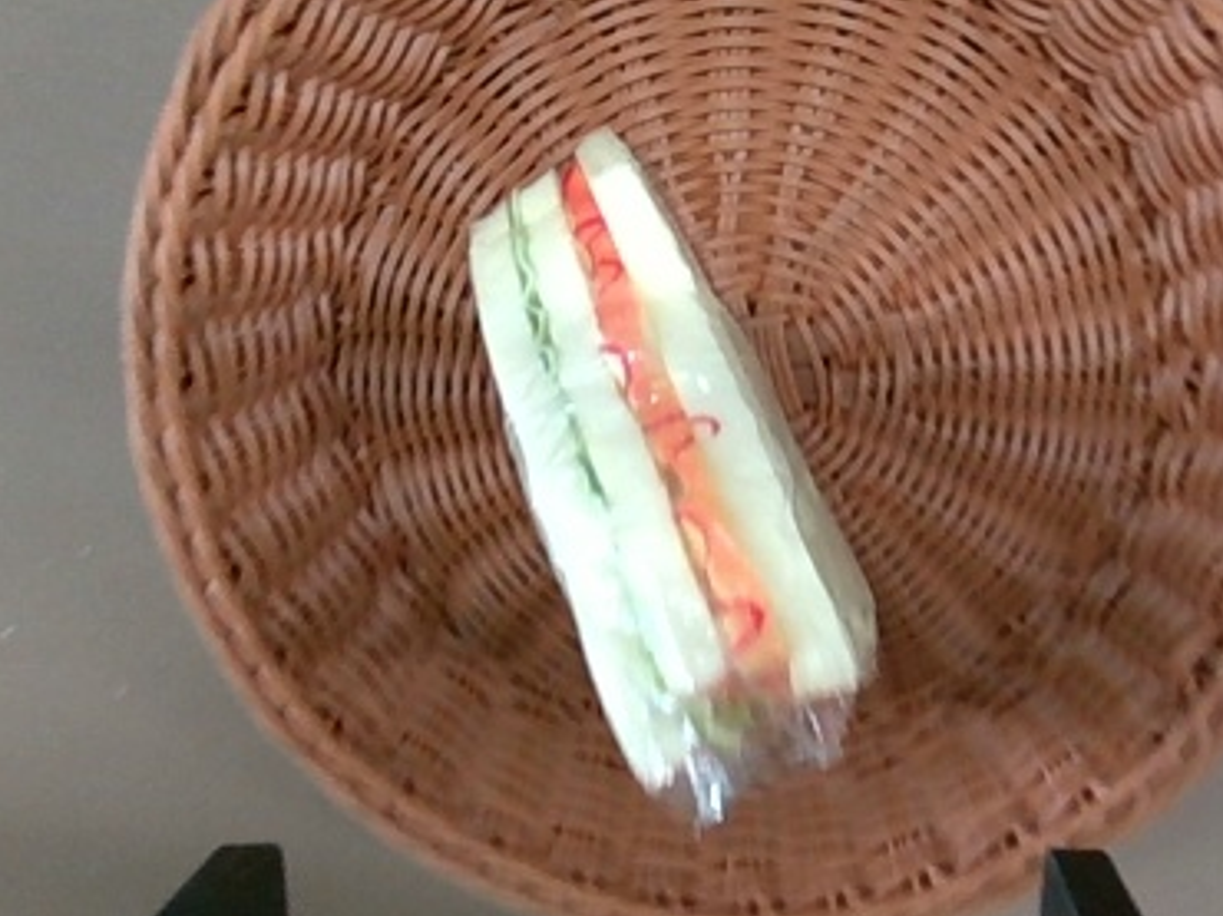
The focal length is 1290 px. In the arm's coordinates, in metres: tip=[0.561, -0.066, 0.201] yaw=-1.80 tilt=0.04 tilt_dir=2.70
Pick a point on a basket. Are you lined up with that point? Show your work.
Basket: pixel (1092, 143)
Spot straight below the gripper: (706, 645)
Error right in the picture ≈ 0.096 m
Error up in the picture ≈ 0.094 m
Picture right, in the arm's axes = (cos(yaw), sin(yaw)) = (cos(-1.80), sin(-1.80)) = (-0.227, -0.974)
Picture up, in the arm's axes = (-sin(yaw), cos(yaw)) = (0.974, -0.227)
Move = error right × picture right + error up × picture up = 0.096 × (-0.227, -0.974) + 0.094 × (0.974, -0.227) = (0.070, -0.115) m
Target = tip + move = (0.561, -0.066) + (0.070, -0.115) = (0.631, -0.181) m
Distance to move = √(0.070² + (-0.115)²) = 0.135 m
Lined up (within 0.02 m)? 0.135 ≥ 0.02, so no
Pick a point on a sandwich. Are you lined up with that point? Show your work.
Sandwich: pixel (666, 474)
Spot straight below the gripper: (706, 645)
Error right in the picture ≈ -0.009 m
Error up in the picture ≈ 0.027 m
Picture right, in the arm's axes = (cos(yaw), sin(yaw)) = (cos(-1.80), sin(-1.80)) = (-0.227, -0.974)
Picture up, in the arm's axes = (-sin(yaw), cos(yaw)) = (0.974, -0.227)
Move = error right × picture right + error up × picture up = -0.009 × (-0.227, -0.974) + 0.027 × (0.974, -0.227) = (0.028, 0.003) m
Target = tip + move = (0.561, -0.066) + (0.028, 0.003) = (0.589, -0.063) m
Distance to move = √(0.028² + 0.003²) = 0.028 m
Lined up (within 0.02 m)? 0.028 ≥ 0.02, so no
